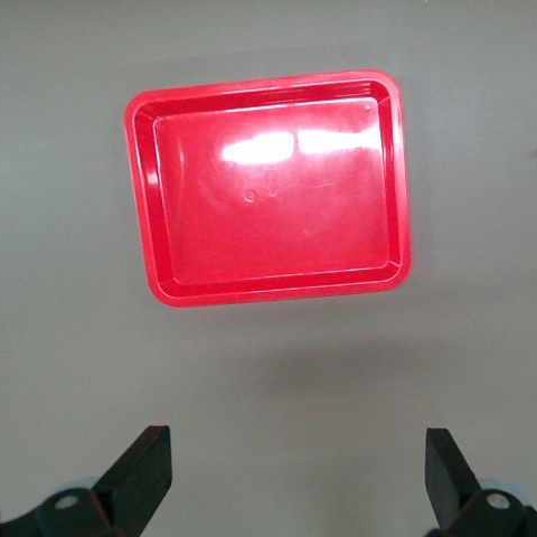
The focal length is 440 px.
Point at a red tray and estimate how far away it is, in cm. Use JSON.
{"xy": [269, 185], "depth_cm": 55.1}
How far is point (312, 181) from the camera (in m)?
0.55
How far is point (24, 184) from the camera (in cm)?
55.5
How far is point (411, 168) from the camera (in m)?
0.55
